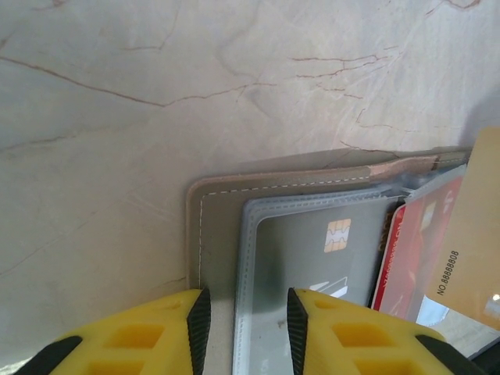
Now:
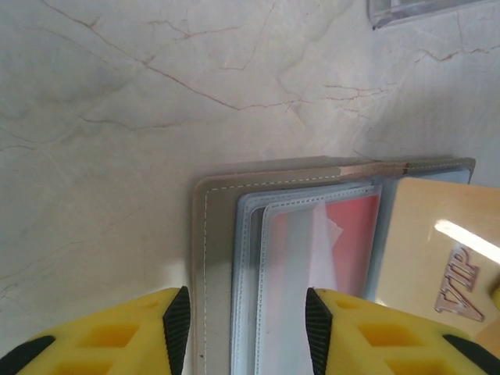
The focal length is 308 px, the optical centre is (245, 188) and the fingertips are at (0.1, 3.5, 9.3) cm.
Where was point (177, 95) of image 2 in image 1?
[60, 95]
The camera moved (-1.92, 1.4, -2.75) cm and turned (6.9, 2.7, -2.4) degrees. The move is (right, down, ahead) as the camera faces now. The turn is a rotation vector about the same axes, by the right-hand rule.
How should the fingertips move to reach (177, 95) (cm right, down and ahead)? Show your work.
In image 1: (60, 95)
Lens distortion: small
Without the rotation = (60, 95) rotated by (-6.9, -2.7, 2.4) degrees = (49, 124)
Disparity in x = 49 − 177 = -128 px
Pixels from centre = 49 − 245 = -196 px
Depth = (focal length × move right − pixels from centre × move ahead) / disparity = (308 × (-1.92) − (-196) × (-2.75)) / (-128) = (-591.36 − 539) / (-128) = -1130.36 / (-128) = 8.8 cm
Right of the camera = (x − centre x) × depth / focal length = (177 − 245) × 8.8 / 308 = -1.9 cm
Down from the camera = (y − centre y) × depth / focal length = (95 − 188) × 8.8 / 308 = -2.7 cm
Offset = (right, down, depth) − fingertips = (-1.9, -2.7, 8.8) − (0.1, 3.5, 9.3) = (-2.0, -6.2, -0.5) cm
Would the fingertips close on that exact spot? no
